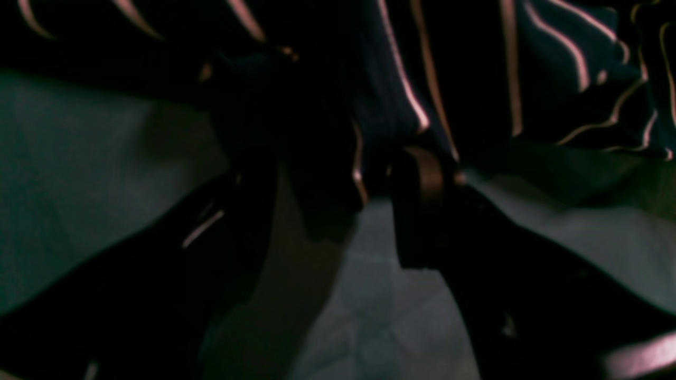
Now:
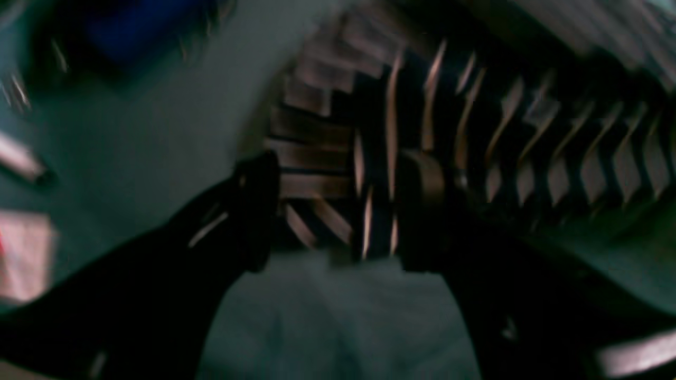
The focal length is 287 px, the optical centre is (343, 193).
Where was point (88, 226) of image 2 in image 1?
out of view
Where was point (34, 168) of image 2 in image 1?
out of view
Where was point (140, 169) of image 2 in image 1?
out of view
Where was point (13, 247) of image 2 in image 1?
out of view
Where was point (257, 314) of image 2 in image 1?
out of view
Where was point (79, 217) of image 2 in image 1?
out of view
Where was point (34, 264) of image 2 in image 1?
out of view
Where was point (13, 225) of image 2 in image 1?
out of view
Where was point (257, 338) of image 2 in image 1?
out of view
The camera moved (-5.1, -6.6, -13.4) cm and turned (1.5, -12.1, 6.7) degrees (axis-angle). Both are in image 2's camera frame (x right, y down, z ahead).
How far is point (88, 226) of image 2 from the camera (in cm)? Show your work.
In image 1: out of view, so can't triangulate
Depth: about 22.0 cm
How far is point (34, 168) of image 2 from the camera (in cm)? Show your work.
In image 1: out of view, so can't triangulate
Depth: about 21.8 cm
